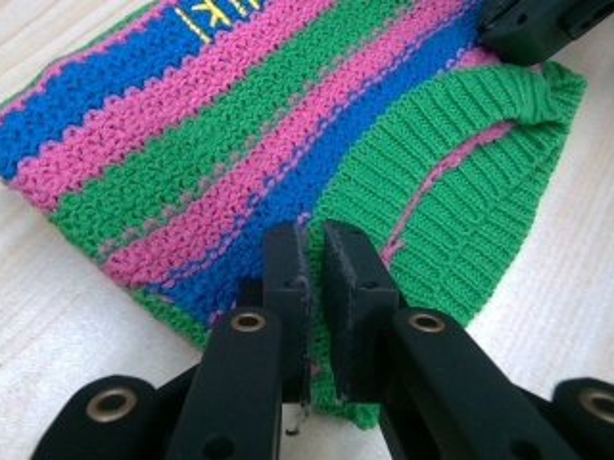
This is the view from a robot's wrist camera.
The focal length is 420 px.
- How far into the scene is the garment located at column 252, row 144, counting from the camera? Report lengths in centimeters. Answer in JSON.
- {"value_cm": 10.1}
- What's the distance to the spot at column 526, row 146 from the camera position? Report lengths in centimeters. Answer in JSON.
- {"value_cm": 13.2}
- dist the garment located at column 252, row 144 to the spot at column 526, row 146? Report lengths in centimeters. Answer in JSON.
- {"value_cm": 8.6}
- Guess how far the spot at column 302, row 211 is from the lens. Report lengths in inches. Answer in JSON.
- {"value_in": 3.9}
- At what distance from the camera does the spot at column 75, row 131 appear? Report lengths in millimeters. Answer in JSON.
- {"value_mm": 89}
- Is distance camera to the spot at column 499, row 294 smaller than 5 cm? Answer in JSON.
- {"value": false}
